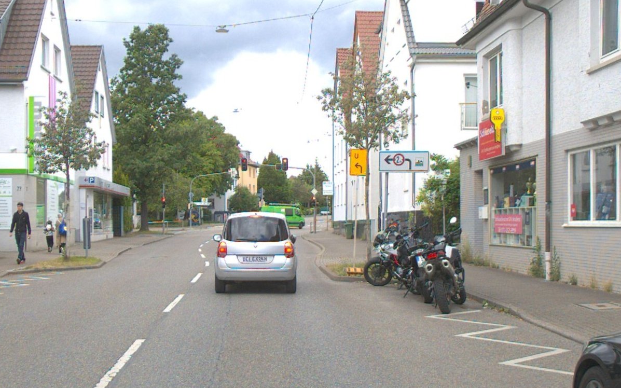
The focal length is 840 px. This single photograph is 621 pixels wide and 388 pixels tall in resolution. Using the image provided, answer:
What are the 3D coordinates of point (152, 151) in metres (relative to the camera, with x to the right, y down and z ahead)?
(-13.76, -3.58, 72.64)

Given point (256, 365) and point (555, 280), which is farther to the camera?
point (555, 280)

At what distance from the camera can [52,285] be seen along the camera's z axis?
62.7 feet

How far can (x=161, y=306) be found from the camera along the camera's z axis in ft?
46.7

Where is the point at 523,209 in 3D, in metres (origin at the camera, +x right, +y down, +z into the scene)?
(5.23, 0.36, 20.96)

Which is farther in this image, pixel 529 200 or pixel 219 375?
pixel 529 200

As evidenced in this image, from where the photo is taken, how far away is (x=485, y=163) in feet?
78.6

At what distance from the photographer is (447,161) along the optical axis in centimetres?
3326

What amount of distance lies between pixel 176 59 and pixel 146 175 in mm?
10902

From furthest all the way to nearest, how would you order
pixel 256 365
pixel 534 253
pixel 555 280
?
pixel 534 253 → pixel 555 280 → pixel 256 365

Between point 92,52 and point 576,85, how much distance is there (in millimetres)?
39371

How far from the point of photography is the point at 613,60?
15.4 meters

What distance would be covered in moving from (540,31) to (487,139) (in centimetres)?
377

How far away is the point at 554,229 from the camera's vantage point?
61.0 feet

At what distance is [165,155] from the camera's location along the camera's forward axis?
7012 centimetres

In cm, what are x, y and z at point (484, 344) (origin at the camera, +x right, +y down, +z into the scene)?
(217, 178, 1051)

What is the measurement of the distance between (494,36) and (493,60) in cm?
99

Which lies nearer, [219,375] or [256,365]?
[219,375]

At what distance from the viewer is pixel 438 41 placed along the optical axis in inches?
1312

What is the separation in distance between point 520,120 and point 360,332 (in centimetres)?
1098

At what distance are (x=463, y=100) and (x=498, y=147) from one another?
12007 mm

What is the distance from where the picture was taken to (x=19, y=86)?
33866mm

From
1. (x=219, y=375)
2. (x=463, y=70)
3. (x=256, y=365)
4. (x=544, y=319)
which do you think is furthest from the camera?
(x=463, y=70)
